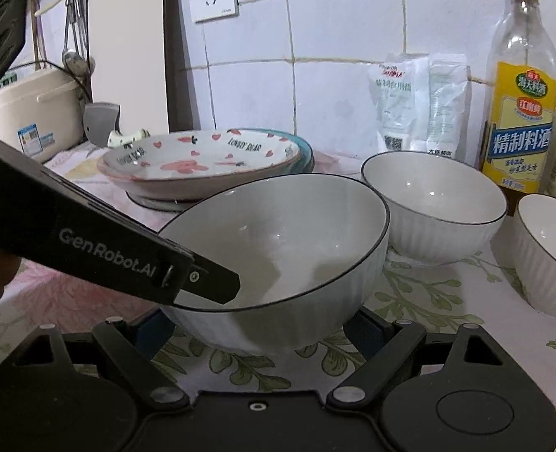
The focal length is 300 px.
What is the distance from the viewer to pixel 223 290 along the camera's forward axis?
0.125 metres

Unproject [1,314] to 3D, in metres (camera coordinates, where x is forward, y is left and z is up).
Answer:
(0.183, 0.247, -0.077)

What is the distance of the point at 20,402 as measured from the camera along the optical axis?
0.126 feet

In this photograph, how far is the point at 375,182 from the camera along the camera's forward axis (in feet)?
0.786

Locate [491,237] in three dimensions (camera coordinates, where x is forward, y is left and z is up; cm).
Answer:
(17.5, -14.7, -0.6)

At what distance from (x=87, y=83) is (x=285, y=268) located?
2.178ft

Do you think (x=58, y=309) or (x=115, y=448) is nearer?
(x=115, y=448)

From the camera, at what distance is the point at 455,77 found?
10.56 inches

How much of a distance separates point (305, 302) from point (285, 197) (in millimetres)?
98

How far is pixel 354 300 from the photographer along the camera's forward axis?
0.098m

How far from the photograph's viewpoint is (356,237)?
0.488 feet

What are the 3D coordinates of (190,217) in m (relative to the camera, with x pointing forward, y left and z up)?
(0.165, 0.048, 0.005)

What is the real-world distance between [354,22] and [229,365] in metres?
0.379

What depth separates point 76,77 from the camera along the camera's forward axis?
517 millimetres

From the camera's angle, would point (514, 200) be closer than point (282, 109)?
Yes

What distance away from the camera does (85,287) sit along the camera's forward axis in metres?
0.213

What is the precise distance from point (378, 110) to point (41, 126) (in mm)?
639

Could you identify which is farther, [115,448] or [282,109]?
[282,109]

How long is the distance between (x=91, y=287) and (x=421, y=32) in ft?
1.390

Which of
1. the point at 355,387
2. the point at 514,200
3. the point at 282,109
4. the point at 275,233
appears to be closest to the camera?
the point at 355,387

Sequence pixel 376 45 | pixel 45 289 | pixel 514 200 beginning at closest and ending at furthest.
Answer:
pixel 45 289 < pixel 514 200 < pixel 376 45

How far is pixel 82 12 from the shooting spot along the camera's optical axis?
475mm

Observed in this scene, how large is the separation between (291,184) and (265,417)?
0.446ft
